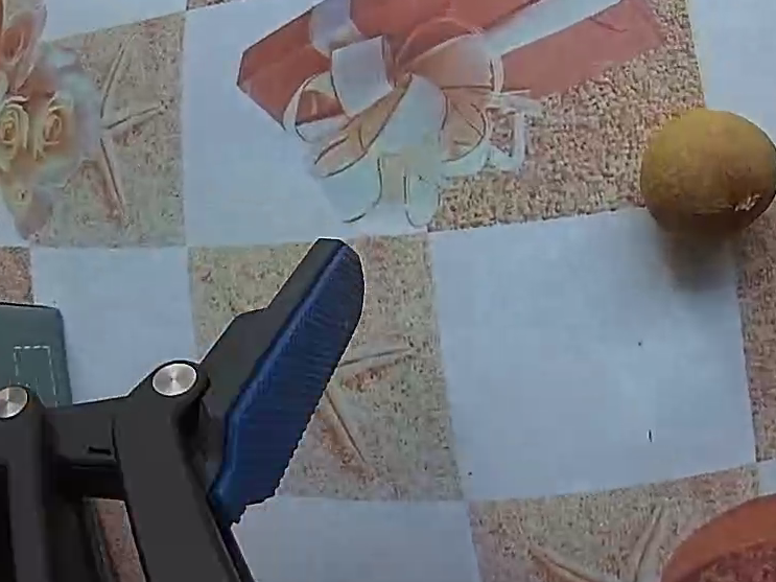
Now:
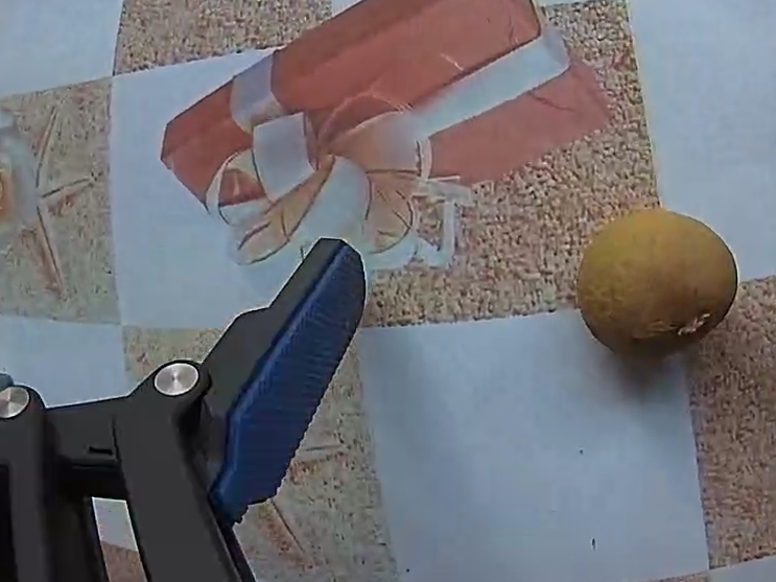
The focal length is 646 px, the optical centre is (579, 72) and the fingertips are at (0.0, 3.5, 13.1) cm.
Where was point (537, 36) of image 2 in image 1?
out of view
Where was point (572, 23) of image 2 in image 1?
out of view
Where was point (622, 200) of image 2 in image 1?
[675, 111]
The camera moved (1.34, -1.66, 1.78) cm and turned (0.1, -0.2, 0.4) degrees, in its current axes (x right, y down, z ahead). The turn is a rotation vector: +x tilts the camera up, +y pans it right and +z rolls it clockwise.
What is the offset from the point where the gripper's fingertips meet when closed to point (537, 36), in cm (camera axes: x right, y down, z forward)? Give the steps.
Match in image 1: out of view, so can't triangulate
Estimated depth ≈ 13.6 cm
Right of the camera = (x − centre x) × depth ÷ focal length = (537 − 579) × 13.6 ÷ 646 = -0.9 cm
Down from the camera = (y − centre y) × depth ÷ focal length = (36 − 72) × 13.6 ÷ 646 = -0.8 cm
Offset = (right, down, depth) − fingertips = (-0.9, -0.8, 13.6) − (0.0, 3.5, 13.1) = (-0.9, -4.3, 0.5) cm
Would closing now pinch that exact spot? no
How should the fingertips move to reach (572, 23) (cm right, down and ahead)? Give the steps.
Match in image 1: out of view, so can't triangulate
Estimated depth ≈ 13.7 cm
Right of the camera = (x − centre x) × depth ÷ focal length = (572 − 579) × 13.7 ÷ 646 = -0.1 cm
Down from the camera = (y − centre y) × depth ÷ focal length = (23 − 72) × 13.7 ÷ 646 = -1.0 cm
Offset = (right, down, depth) − fingertips = (-0.1, -1.0, 13.7) − (0.0, 3.5, 13.1) = (-0.1, -4.5, 0.6) cm
Would closing now pinch that exact spot? no
